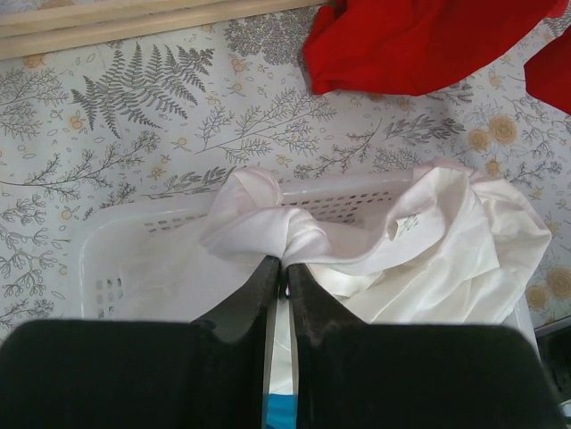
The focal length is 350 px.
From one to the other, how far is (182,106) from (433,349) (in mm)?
390

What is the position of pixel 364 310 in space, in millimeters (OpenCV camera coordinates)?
(53, 62, 236)

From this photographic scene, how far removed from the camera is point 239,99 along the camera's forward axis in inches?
15.29

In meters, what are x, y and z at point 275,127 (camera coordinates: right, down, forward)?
(-0.014, -0.103, 0.390)

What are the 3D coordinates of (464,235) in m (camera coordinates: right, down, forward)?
(0.128, 0.012, 0.248)

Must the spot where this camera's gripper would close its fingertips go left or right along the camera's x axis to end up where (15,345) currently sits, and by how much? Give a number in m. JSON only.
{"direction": "left", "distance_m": 0.022}

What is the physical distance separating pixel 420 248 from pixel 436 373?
20.9 cm

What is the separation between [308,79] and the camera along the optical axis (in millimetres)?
406

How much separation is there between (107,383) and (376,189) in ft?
0.90

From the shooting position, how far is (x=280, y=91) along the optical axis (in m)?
0.40

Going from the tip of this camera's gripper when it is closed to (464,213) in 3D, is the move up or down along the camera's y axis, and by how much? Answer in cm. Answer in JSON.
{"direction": "up", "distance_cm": 2.3}

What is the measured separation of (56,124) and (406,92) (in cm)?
37.4

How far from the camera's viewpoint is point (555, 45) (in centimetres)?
28.8

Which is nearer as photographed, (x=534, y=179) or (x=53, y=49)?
(x=53, y=49)

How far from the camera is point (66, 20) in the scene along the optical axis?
0.33 m

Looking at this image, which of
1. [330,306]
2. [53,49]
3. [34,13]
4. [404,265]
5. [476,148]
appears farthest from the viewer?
[476,148]

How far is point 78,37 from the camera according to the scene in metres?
0.35

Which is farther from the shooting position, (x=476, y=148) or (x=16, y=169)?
(x=476, y=148)

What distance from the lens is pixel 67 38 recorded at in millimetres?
351

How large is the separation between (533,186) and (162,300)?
45.9 cm

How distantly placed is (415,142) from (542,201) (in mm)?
186

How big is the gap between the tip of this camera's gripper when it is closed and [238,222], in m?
0.02

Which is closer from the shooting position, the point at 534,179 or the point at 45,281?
the point at 45,281

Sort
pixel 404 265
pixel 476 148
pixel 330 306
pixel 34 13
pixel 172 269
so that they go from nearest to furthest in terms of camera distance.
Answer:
1. pixel 330 306
2. pixel 172 269
3. pixel 404 265
4. pixel 34 13
5. pixel 476 148

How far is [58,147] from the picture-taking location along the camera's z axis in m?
0.35

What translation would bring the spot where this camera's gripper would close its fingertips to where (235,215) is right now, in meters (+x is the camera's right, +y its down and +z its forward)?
(-0.021, -0.020, 0.017)

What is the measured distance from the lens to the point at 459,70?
1.117ft
